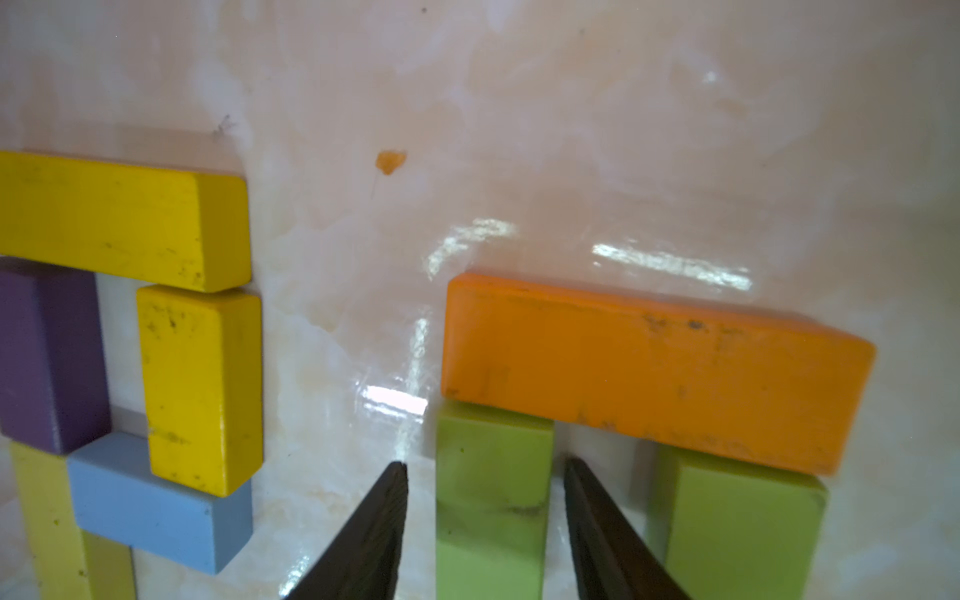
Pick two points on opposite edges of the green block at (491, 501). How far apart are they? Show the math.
Real size ~ 3.0 cm
Opposite edges: (437, 500), (548, 504)
Size in pixels = sqrt((548 - 437)**2 + (504 - 500)**2) = 111 px
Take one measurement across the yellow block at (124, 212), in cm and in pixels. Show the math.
Real size ~ 3.0 cm
Opposite edges: (118, 275), (130, 166)
Size in pixels = sqrt((130 - 118)**2 + (275 - 166)**2) = 110 px
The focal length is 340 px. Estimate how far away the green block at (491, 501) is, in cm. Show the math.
Depth = focal length * real size / size in pixels = 340 * 3.0 / 111 = 9.2 cm
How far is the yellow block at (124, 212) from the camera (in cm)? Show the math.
Depth = focal length * real size / size in pixels = 340 * 3.0 / 110 = 9.3 cm
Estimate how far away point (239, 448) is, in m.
0.108
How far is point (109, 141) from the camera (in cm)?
10.8
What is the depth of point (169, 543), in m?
0.116
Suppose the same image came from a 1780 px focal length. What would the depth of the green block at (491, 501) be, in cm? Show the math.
Depth = focal length * real size / size in pixels = 1780 * 3.0 / 111 = 48.1 cm
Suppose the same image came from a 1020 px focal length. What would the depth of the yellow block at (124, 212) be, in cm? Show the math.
Depth = focal length * real size / size in pixels = 1020 * 3.0 / 110 = 27.8 cm
